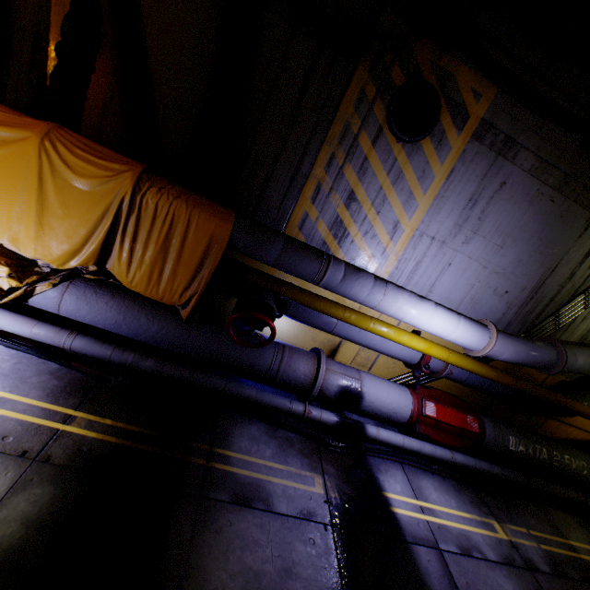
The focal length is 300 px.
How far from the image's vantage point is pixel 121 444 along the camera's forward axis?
3.05 metres

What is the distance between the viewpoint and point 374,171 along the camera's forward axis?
4766mm

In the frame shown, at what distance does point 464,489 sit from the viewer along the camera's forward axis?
189 inches

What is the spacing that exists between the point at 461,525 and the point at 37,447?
17.1 feet

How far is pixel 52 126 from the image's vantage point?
3252 mm

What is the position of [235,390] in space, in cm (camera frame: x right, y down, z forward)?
(-83, 133, 411)

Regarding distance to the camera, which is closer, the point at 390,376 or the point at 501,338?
the point at 501,338

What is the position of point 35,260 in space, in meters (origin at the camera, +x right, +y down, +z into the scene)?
(-3.24, -0.43, 3.68)

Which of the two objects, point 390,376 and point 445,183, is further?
point 390,376

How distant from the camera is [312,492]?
3529mm

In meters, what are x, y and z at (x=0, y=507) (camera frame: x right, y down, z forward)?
(-2.24, 1.62, 2.25)

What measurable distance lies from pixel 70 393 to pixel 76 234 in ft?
6.05

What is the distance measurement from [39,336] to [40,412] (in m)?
1.04

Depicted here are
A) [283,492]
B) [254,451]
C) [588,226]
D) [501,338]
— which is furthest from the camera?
[588,226]

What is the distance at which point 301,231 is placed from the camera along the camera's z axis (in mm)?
5031

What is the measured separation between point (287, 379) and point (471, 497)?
3.52 meters

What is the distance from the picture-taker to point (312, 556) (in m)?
2.90

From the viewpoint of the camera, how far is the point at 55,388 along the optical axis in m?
3.28

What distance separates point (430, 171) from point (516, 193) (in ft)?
5.39

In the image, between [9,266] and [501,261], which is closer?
[9,266]

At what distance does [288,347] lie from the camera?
15.6 ft

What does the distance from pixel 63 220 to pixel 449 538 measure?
621 centimetres

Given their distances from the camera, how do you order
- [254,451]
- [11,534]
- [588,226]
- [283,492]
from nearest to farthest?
[11,534] → [283,492] → [254,451] → [588,226]
